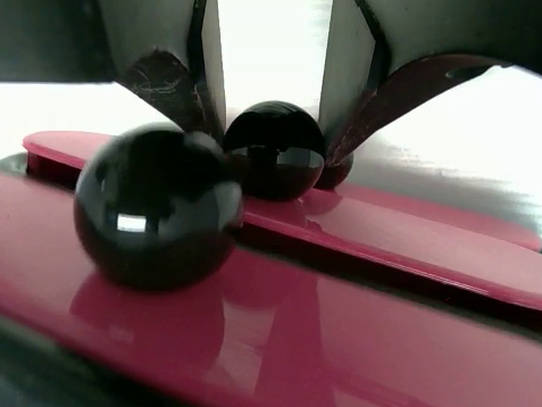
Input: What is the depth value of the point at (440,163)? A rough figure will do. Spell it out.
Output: Twenty-one centimetres.
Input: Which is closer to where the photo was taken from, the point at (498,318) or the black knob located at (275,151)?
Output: The point at (498,318).
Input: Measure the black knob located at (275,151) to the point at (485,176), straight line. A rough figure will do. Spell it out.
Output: Twelve centimetres.
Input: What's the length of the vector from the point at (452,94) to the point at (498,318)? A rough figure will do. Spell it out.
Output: Thirteen centimetres.
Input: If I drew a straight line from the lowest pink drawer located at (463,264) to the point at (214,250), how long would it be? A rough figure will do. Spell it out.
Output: Six centimetres.
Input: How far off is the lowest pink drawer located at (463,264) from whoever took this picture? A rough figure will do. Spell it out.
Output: Eleven centimetres.
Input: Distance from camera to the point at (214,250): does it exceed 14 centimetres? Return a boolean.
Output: False
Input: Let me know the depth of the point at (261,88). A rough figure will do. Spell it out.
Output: Twenty-three centimetres.
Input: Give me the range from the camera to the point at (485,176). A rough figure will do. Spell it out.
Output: Twenty centimetres.
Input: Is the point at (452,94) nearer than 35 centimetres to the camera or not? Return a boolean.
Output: True
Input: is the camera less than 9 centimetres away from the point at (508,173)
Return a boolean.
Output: False
